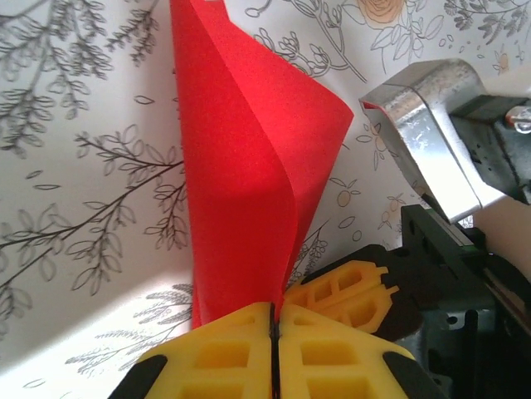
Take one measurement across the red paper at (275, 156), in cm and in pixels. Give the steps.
Actual size ~ 5.9 cm
Edge pixels: (185, 163), (337, 152)
Size in the image = sqrt((337 - 185)**2 + (163 - 152)**2) = 152 px
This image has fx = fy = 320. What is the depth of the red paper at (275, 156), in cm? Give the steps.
Distance from the camera = focal length * actual size / size in the image = 320 * 5.9 / 152 = 12.4 cm
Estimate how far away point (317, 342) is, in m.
0.069
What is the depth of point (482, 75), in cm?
21.1
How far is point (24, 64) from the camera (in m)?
0.084
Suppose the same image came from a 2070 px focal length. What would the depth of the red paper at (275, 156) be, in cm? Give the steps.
Distance from the camera = focal length * actual size / size in the image = 2070 * 5.9 / 152 = 80.3 cm
